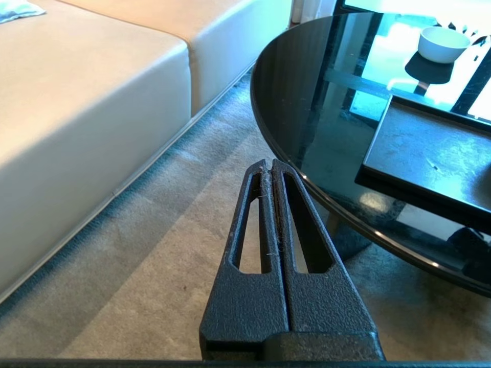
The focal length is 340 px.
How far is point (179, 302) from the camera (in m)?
0.840
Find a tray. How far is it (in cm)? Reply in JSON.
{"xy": [428, 165], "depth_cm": 55.9}
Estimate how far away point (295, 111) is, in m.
0.663
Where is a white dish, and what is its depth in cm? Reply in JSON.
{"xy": [444, 42], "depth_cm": 85.8}
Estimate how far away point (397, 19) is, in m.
1.022
